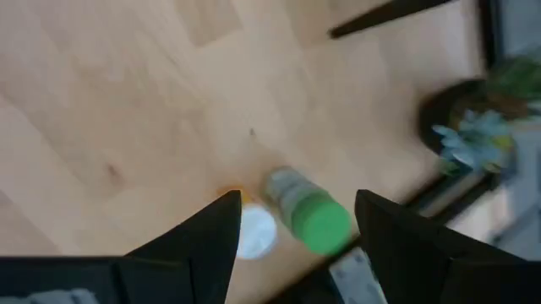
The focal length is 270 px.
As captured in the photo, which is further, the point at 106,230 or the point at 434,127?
the point at 434,127

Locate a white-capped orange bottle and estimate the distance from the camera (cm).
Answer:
(253, 230), 22.5 cm

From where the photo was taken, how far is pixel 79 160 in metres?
0.225

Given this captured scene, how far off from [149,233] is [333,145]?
8.41 inches

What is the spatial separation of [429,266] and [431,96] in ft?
1.131

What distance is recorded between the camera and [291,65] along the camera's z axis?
0.273 metres

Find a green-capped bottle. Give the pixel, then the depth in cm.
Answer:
(308, 214), 20.7 cm

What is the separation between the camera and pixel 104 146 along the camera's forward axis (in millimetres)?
230

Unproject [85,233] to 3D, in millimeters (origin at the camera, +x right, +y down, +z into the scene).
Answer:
(-165, 71, 240)

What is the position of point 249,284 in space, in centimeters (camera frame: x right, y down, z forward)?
(-2.5, 15.2, 31.5)

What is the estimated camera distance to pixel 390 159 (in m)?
0.349

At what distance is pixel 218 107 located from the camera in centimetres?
25.7

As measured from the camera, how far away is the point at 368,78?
31.0cm

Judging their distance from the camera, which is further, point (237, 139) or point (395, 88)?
point (395, 88)

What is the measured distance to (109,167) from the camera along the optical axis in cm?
23.5

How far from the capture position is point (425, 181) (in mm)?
382

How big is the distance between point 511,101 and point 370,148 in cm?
14.1

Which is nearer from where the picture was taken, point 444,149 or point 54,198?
point 54,198

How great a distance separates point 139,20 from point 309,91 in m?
0.167
